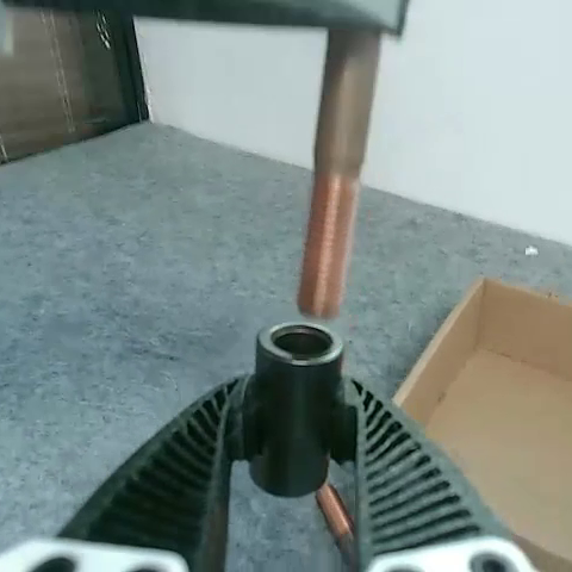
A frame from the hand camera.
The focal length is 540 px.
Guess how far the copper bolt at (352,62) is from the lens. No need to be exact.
The copper bolt at (352,62) sits 4 inches from the camera.
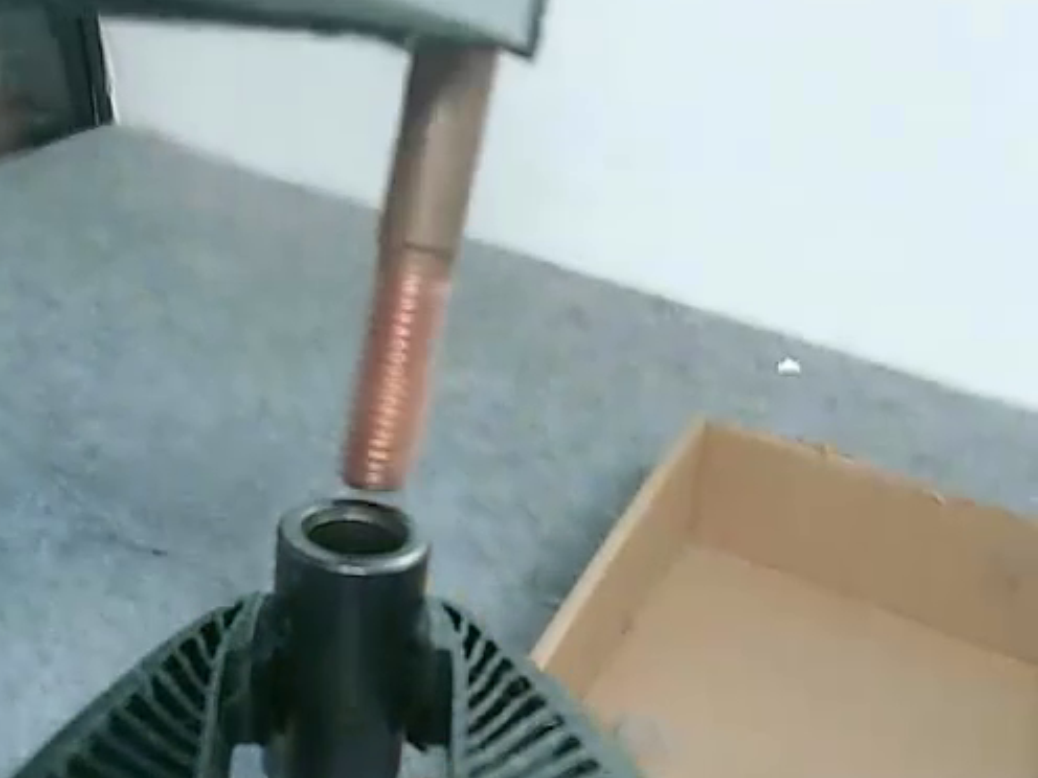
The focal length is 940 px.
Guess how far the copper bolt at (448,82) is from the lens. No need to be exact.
The copper bolt at (448,82) sits 4 inches from the camera.
